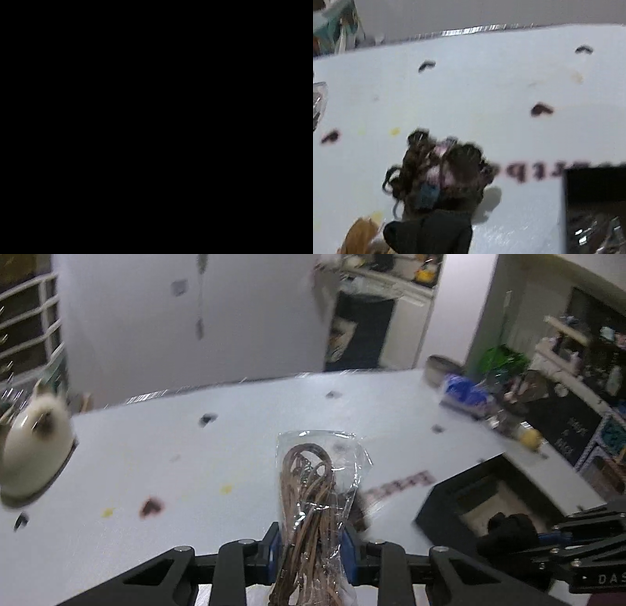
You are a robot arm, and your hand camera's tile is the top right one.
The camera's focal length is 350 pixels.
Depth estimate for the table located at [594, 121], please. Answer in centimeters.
The camera is 39.8 cm from the table located at [594, 121].

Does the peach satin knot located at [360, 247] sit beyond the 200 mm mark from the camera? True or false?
True

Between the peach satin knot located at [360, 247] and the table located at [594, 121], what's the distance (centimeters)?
That's roughly 29.7 cm.

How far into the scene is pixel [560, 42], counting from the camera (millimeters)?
Its depth is about 559 mm.

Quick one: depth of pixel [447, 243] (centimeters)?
I'd estimate 11.2 cm.

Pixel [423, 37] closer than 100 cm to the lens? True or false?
True

